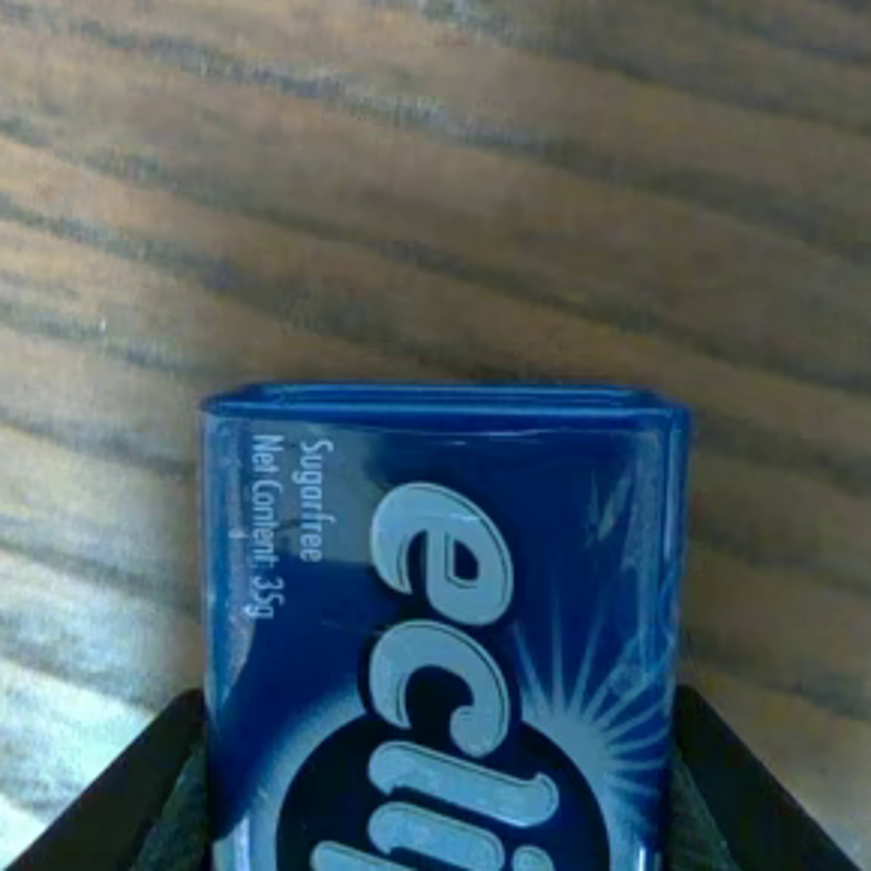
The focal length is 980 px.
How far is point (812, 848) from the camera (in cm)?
6.3
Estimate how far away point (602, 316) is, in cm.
9.4
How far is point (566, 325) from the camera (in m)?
0.095
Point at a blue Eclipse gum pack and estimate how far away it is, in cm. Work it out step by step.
Position in the image: (449, 518)
Edges: (208, 660), (674, 660)
Size in pixels = 674 − 208 = 466 px
True size ≈ 3.7 cm
Distance = focal length × true size ÷ size in pixels = 980 × 3.7 ÷ 466 = 7.8 cm
